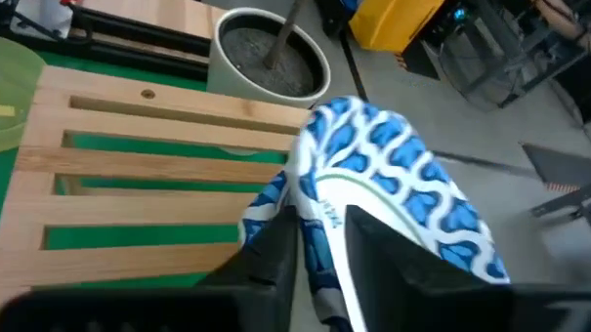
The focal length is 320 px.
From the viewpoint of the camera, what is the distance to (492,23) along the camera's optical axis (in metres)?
2.679

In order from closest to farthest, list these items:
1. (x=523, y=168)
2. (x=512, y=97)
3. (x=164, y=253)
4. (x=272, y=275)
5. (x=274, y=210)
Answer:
(x=272, y=275)
(x=274, y=210)
(x=164, y=253)
(x=523, y=168)
(x=512, y=97)

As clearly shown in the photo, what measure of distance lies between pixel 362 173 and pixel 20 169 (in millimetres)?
170

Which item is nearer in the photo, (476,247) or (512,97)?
(476,247)

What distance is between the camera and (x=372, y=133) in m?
0.181

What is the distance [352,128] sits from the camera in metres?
0.171

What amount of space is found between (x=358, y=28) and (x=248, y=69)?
7.171 feet

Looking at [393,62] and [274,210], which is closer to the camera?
[274,210]

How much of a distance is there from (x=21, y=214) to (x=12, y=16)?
13.42 inches

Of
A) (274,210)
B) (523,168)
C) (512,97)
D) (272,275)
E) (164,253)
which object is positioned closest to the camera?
(272,275)

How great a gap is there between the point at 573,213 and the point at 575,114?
1.910 metres

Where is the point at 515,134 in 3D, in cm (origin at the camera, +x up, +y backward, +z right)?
(28.6, -282.4, 198.2)

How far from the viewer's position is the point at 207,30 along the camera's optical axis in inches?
20.31

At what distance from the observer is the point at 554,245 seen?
212.5 centimetres

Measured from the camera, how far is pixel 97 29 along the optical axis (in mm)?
403

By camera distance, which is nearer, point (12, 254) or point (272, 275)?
point (272, 275)

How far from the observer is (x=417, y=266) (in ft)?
0.217

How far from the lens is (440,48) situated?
9.874 feet

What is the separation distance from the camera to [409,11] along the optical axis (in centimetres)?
212.6

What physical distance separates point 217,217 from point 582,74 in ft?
14.618

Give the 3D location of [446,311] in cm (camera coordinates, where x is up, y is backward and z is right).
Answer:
(-2.3, -5.0, 2.4)

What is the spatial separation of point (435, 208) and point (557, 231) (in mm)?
2756

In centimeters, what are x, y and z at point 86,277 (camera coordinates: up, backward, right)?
(-4.9, -13.7, -9.1)
